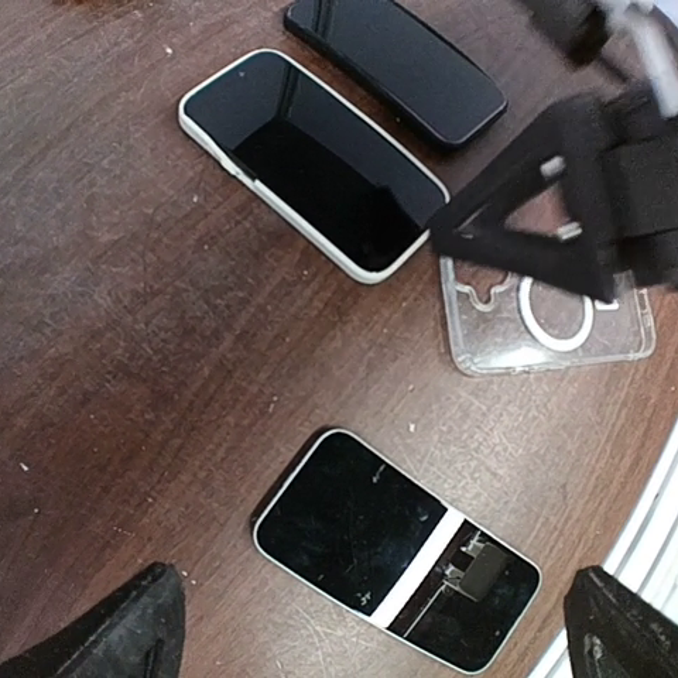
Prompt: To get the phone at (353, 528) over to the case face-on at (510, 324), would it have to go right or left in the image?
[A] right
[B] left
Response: [A] right

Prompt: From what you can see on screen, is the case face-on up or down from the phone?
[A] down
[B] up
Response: [B] up

